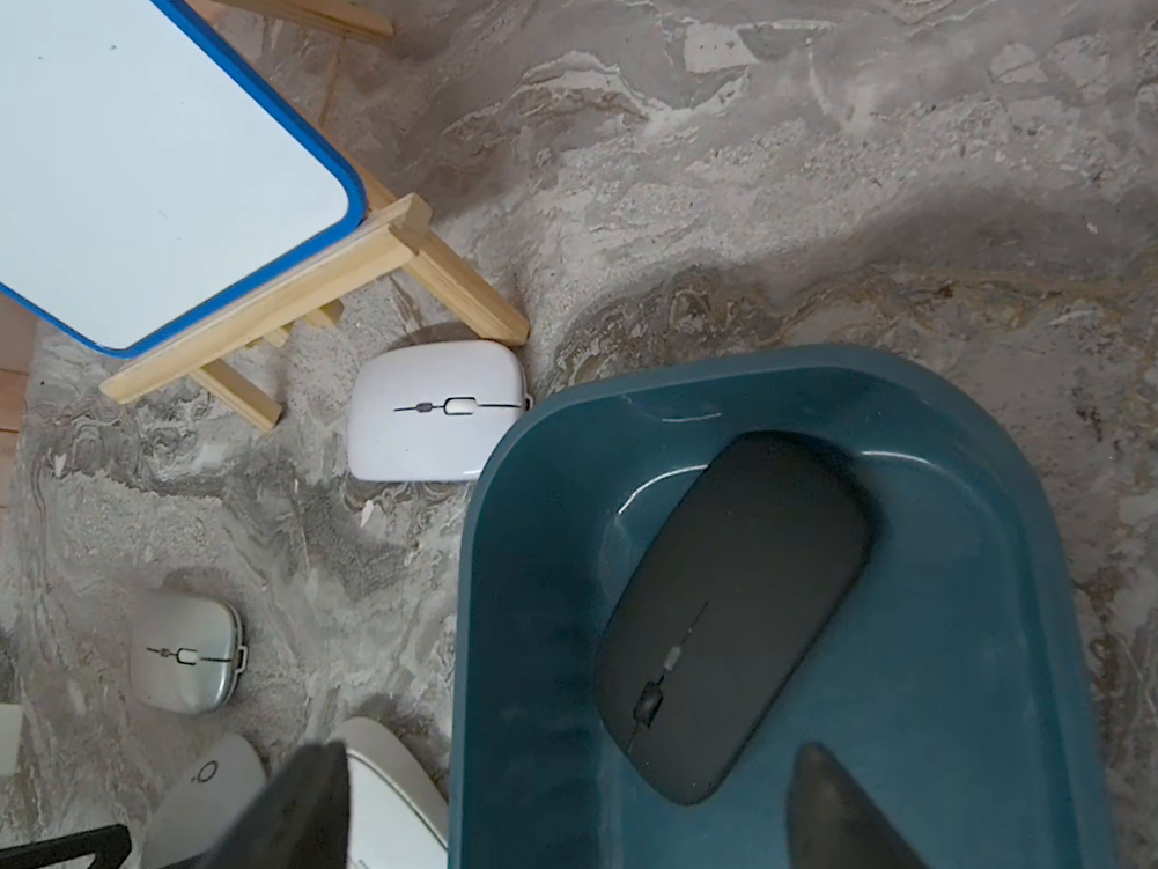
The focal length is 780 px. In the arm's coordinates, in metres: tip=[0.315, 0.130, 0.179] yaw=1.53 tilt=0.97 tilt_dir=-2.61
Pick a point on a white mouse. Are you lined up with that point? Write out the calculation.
White mouse: at (190, 656)
Where the gripper would land if lowered straight down: (935, 684)
Offset right in the image ≈ -0.380 m
Offset up in the image ≈ -0.011 m (as if seen from straight overhead; perspective puts the point's pixel above the landing spot)
Image right, in the arm's axes = (cos(yaw), sin(yaw)) = (cos(1.53), sin(1.53)) = (0.041, 0.999)
Image up, in the arm's axes = (-sin(yaw), cos(yaw)) = (-0.999, 0.041)
Move = offset right · image right + offset up · image up = -0.380 · (0.041, 0.999) + (-0.011) · (-0.999, 0.041) = (-0.005, -0.380) m
New position = tip + move = (0.315, 0.130) + (-0.005, -0.380) = (0.310, -0.250) m
Length of the move = √((-0.005)² + (-0.380)²) = 0.380 m
Lined up (within 0.02 m)? 0.380 ≥ 0.02, so no
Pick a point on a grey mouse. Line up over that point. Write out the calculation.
Grey mouse: at (753, 560)
Where the gripper would land if lowered straight down: (935, 684)
Offset right in the image ≈ -0.044 m
Offset up in the image ≈ 0.031 m
Image right, in the arm's axes = (cos(yaw), sin(yaw)) = (cos(1.53), sin(1.53)) = (0.041, 0.999)
Image up, in the arm's axes = (-sin(yaw), cos(yaw)) = (-0.999, 0.041)
Move = offset right · image right + offset up · image up = -0.044 · (0.041, 0.999) + 0.031 · (-0.999, 0.041) = (-0.033, -0.043) m
New position = tip + move = (0.315, 0.130) + (-0.033, -0.043) = (0.282, 0.087) m
Length of the move = √((-0.033)² + (-0.043)²) = 0.054 m
Already lined up (within 0.02 m)? 0.054 ≥ 0.02, so no
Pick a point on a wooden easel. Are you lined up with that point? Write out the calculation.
Wooden easel: at (398, 242)
Where the gripper would land if lowered straight down: (935, 684)
Offset right in the image ≈ -0.142 m
Offset up in the image ≈ 0.133 m
Image right, in the arm's axes = (cos(yaw), sin(yaw)) = (cos(1.53), sin(1.53)) = (0.041, 0.999)
Image up, in the arm's axes = (-sin(yaw), cos(yaw)) = (-0.999, 0.041)
Move = offset right · image right + offset up · image up = -0.142 · (0.041, 0.999) + 0.133 · (-0.999, 0.041) = (-0.139, -0.136) m
New position = tip + move = (0.315, 0.130) + (-0.139, -0.136) = (0.176, -0.006) m
Length of the move = √((-0.139)² + (-0.136)²) = 0.194 m
Lined up (within 0.02 m)? 0.194 ≥ 0.02, so no
